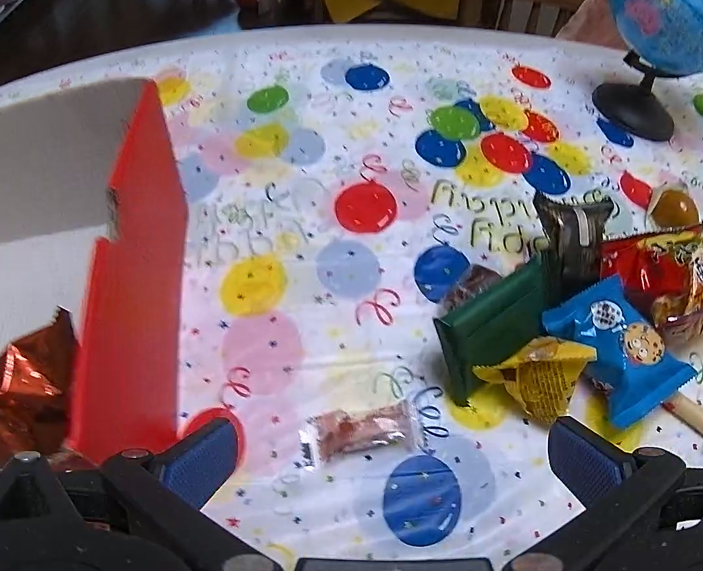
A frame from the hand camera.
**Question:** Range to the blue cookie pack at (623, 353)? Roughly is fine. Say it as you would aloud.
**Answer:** Two hundred thirty-one millimetres

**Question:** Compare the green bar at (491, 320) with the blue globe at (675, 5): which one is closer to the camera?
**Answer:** The green bar

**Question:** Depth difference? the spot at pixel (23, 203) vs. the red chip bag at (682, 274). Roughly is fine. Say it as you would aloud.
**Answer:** Fifty millimetres

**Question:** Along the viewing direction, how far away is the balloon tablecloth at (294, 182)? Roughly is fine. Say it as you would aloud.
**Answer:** Three hundred forty-six millimetres

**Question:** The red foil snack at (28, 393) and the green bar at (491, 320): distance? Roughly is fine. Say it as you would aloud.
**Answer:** Two hundred thirty millimetres

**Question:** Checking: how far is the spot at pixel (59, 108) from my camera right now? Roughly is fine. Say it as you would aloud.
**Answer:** Two hundred forty-six millimetres

